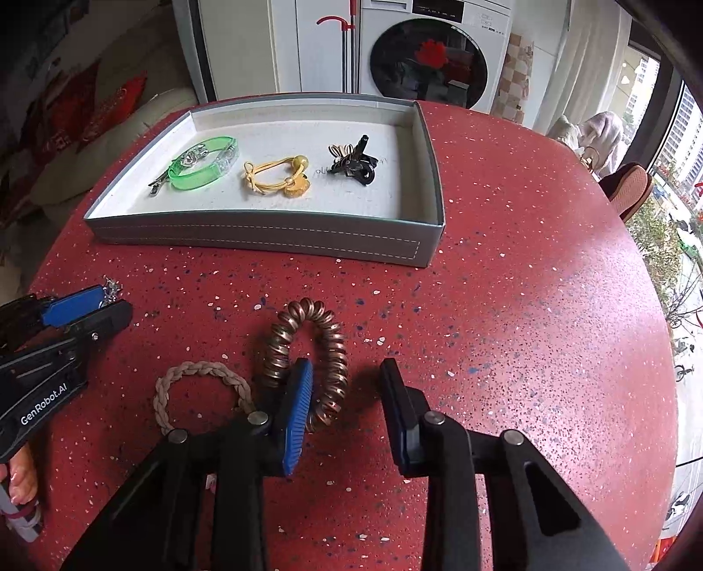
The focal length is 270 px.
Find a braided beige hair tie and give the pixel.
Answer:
(200, 391)

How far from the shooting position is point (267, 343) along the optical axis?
126 millimetres

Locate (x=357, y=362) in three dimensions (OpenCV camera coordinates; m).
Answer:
(0.007, 0.031, 0.133)

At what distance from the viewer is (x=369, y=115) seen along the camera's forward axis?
9.95 inches

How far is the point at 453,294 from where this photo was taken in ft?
0.499

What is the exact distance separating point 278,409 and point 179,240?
15.0cm

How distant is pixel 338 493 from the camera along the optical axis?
0.101 meters

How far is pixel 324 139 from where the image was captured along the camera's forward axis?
0.236m

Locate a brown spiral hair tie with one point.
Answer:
(308,347)

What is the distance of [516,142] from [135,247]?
0.461 m

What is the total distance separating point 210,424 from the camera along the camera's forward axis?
4.52 inches

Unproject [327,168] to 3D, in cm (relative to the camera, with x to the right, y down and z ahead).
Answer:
(-1.4, -10.9, 20.5)

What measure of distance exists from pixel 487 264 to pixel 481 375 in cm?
7.8

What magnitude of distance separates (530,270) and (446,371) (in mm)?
106

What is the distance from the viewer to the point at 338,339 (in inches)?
5.14

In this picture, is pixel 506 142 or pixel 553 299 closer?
pixel 553 299

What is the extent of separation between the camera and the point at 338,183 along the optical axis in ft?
0.640

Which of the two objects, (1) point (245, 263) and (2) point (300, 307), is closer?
(2) point (300, 307)

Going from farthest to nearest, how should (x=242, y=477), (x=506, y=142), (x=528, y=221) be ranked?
(x=506, y=142)
(x=528, y=221)
(x=242, y=477)
